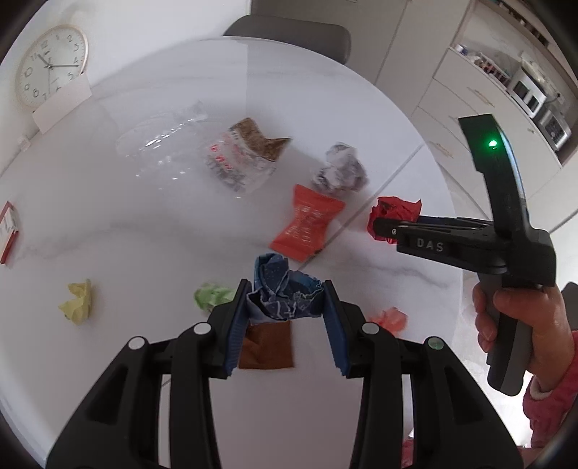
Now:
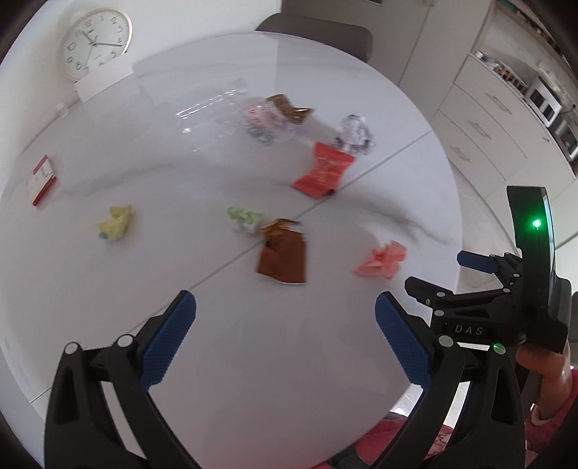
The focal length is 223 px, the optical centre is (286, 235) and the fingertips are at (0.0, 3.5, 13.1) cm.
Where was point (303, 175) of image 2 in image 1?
[283, 232]
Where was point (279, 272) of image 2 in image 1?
[263, 360]
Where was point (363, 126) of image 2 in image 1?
[354, 161]
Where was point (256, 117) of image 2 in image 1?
[219, 154]
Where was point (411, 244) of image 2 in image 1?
[411, 303]
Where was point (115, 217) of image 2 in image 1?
[77, 295]
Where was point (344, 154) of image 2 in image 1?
[331, 200]
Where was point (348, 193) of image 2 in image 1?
[336, 248]
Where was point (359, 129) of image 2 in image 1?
[349, 166]
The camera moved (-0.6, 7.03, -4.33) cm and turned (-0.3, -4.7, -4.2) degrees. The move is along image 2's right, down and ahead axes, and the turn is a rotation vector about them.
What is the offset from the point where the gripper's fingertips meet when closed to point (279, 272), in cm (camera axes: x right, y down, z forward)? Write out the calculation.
In image 1: (263, 360)
Lens distortion: too large to triangulate
Depth by eye ≈ 21.4 cm
Right of the camera = (x − centre x) × depth ÷ focal length = (279 − 286) × 21.4 ÷ 223 = -0.7 cm
Down from the camera = (y − centre y) × depth ÷ focal length = (272 − 235) × 21.4 ÷ 223 = 3.6 cm
From the fingertips = (right, down, depth) − fingertips = (-0.7, 3.6, 21.4) − (0.0, 3.5, 13.1) = (-0.7, 0.1, 8.3) cm
Between the fingers? no
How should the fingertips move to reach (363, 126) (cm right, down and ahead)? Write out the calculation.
In image 1: (354, 161)
Lens distortion: too large to triangulate
Depth by eye ≈ 24.9 cm
Right of the camera ≈ 10.0 cm
Down from the camera ≈ -14.0 cm
From the fingertips = (right, down, depth) − fingertips = (10.0, -14.0, 24.9) − (0.0, 3.5, 13.1) = (10.0, -17.5, 11.8) cm
Between the fingers? no
